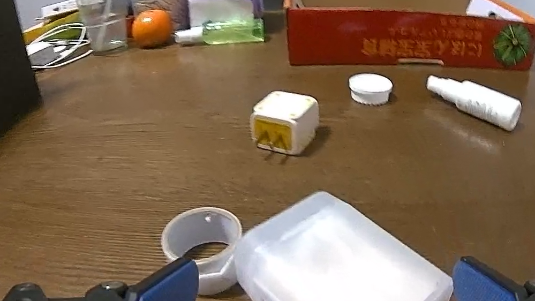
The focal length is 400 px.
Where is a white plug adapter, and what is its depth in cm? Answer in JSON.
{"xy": [284, 122], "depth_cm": 29.3}
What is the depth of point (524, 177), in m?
0.29
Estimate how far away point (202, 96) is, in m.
0.40
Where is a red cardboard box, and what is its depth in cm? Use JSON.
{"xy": [408, 37], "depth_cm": 45.2}
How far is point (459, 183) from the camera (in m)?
0.28
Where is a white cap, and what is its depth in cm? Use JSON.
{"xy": [370, 87], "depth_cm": 37.9}
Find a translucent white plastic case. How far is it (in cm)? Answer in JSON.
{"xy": [341, 278], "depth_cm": 15.6}
